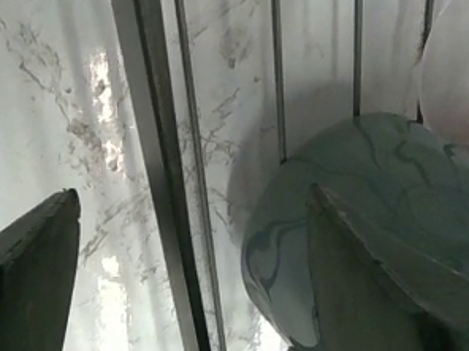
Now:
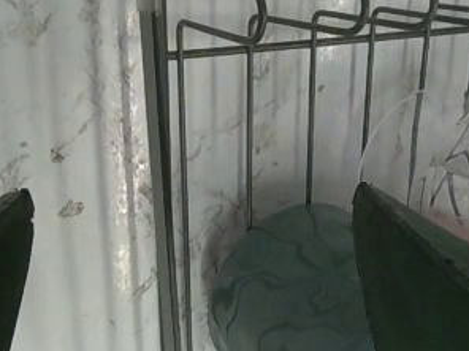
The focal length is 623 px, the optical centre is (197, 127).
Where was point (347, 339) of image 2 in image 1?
hidden
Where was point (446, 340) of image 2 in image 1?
on the gripper
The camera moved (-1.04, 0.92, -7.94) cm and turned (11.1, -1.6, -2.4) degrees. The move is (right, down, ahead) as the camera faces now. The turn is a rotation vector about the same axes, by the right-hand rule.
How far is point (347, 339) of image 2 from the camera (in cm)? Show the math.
Same point in image 1: hidden, so can't triangulate
Depth: about 21.1 cm
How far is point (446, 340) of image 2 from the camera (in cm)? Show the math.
Same point in image 1: it moves with the camera, so can't triangulate
Depth: about 9.2 cm
